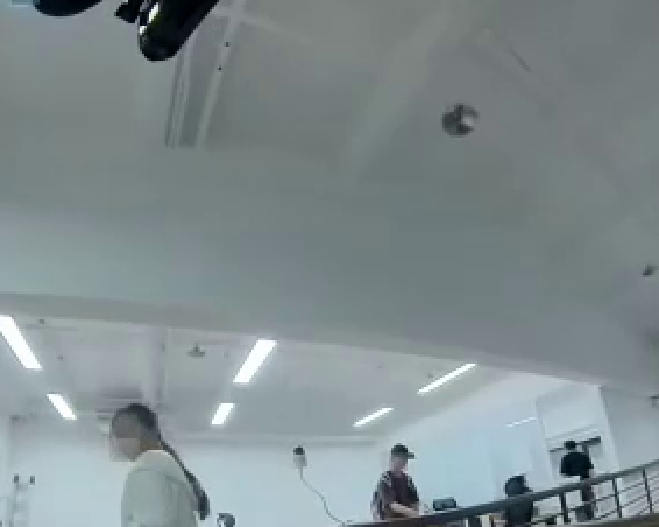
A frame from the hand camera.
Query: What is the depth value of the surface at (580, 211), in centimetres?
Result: Roughly 303.5 cm.
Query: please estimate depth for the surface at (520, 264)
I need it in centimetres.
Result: The camera is 314.7 cm from the surface at (520, 264).
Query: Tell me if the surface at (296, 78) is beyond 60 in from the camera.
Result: Yes.
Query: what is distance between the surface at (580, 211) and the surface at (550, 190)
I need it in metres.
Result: I get 0.479 m.
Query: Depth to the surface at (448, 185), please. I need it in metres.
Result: About 2.834 m from the camera.
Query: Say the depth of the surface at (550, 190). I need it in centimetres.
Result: Roughly 288.3 cm.
